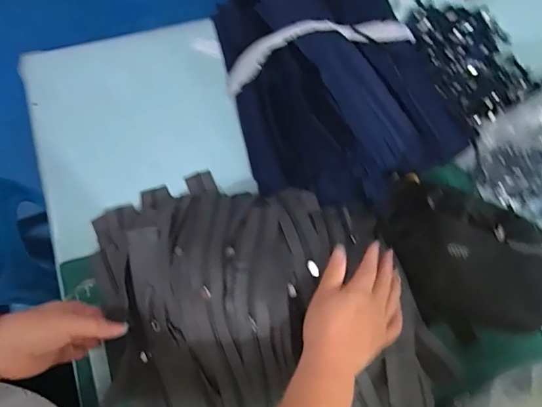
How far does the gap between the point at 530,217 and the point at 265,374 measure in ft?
1.474

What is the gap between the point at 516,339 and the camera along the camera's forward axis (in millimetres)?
545

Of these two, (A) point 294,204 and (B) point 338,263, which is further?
(A) point 294,204

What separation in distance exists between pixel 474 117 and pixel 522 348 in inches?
12.99

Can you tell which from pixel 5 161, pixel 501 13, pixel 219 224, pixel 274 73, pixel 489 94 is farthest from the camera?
pixel 5 161

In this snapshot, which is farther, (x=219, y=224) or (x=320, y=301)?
(x=219, y=224)

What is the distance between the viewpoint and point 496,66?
2.158 feet

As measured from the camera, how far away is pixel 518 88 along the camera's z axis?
0.653 m

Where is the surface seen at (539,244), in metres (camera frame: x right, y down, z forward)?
(0.350, 0.054, 0.546)

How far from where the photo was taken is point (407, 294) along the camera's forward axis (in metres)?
0.508

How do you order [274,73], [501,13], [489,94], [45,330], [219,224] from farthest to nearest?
[501,13] > [489,94] > [274,73] > [219,224] > [45,330]

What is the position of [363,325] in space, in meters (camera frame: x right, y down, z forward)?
(0.087, 0.114, 0.393)

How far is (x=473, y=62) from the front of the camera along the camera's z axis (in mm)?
660

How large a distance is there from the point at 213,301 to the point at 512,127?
0.449 m

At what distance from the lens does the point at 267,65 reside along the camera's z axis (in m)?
0.591

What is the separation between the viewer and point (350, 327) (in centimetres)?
39.1

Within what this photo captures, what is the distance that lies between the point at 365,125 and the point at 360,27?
160 millimetres

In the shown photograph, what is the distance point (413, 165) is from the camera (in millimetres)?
588

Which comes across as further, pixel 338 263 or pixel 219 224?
pixel 219 224

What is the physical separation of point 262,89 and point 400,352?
0.389 meters

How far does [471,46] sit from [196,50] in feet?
1.423

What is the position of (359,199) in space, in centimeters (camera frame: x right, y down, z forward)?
(11.9, -0.6, 56.4)

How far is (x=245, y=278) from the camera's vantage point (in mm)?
447
